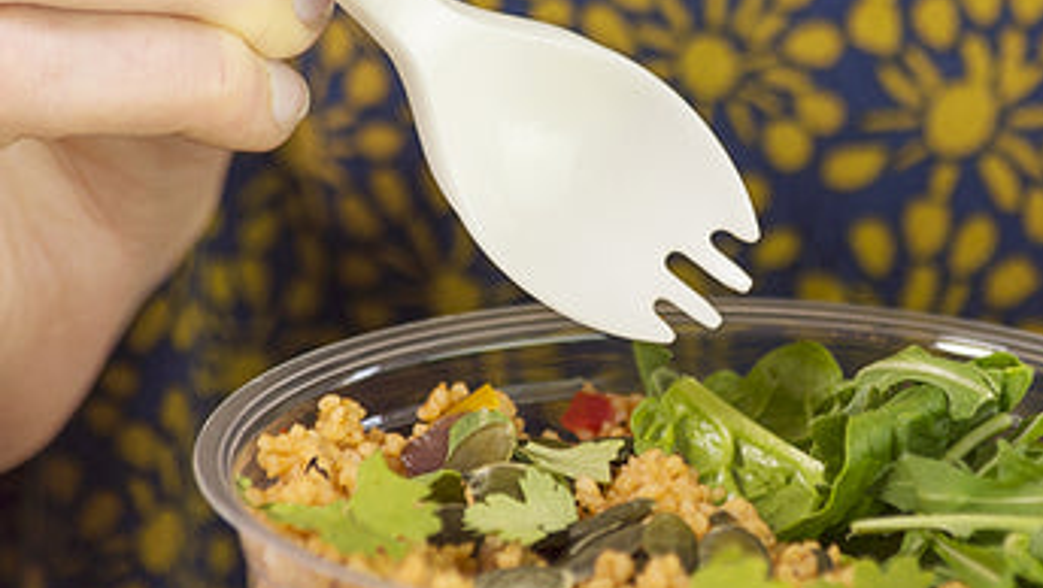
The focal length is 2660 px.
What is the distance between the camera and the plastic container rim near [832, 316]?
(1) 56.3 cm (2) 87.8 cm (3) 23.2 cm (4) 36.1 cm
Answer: 4
